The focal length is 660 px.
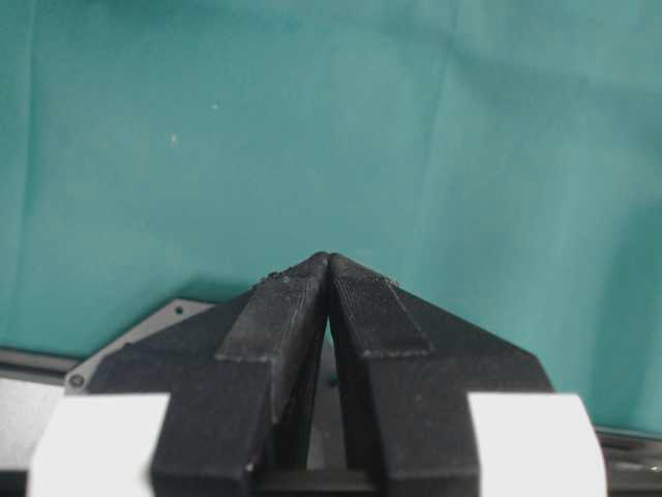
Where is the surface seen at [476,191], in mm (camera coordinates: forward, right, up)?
(427, 102, 34)

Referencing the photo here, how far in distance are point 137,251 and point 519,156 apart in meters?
0.252

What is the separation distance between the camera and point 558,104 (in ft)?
1.376

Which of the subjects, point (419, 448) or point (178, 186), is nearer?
point (419, 448)

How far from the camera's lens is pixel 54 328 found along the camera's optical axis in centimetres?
42.1

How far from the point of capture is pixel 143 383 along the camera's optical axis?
0.075 meters

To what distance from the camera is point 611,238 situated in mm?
442

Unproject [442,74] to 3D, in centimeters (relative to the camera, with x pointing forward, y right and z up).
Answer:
(40.9, 7.6, 10.6)

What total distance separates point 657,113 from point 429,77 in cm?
15.4

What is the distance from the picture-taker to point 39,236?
0.408 meters

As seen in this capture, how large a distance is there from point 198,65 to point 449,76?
0.155 m

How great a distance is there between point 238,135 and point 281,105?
0.032 metres

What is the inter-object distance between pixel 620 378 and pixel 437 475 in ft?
1.493

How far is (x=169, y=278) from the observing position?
1.380ft

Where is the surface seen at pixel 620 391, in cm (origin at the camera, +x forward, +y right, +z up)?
(46.7, 21.4, -10.5)

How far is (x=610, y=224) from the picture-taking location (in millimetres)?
440

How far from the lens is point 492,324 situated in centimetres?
44.7

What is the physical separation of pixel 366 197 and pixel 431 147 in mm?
52

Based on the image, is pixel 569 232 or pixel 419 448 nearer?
pixel 419 448

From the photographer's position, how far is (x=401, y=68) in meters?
0.406
